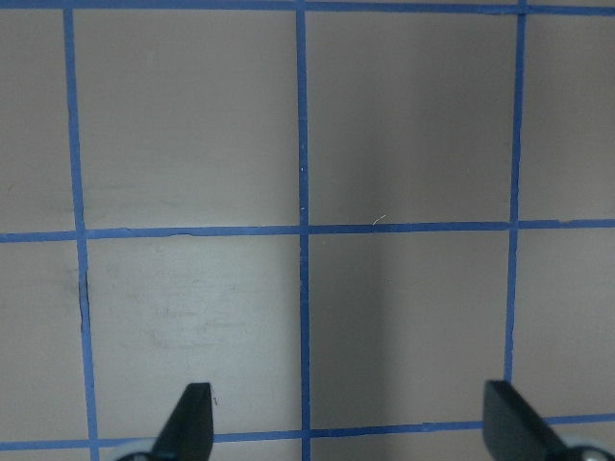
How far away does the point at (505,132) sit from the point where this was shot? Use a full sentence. Measured from the camera, the point at (505,132) is 499 millimetres away.
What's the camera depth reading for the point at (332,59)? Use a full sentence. The point at (332,59) appears at a camera distance of 479 millimetres.
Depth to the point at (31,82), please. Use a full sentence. The camera sees the point at (31,82) at a depth of 461 millimetres.
